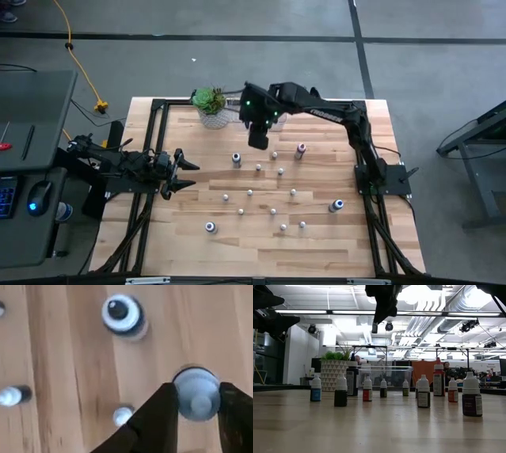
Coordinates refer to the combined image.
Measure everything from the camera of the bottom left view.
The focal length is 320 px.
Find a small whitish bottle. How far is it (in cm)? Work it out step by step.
Location: (195, 392)
Edges: (196, 367), (196, 421)
Size in the image = 421 - 367 = 54 px
Physical size: about 1.8 cm
Depth = focal length * physical size / size in the image = 320 * 1.8 / 54 = 10.7 cm
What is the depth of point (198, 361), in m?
0.338
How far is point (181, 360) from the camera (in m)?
0.338
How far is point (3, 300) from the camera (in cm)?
34.6
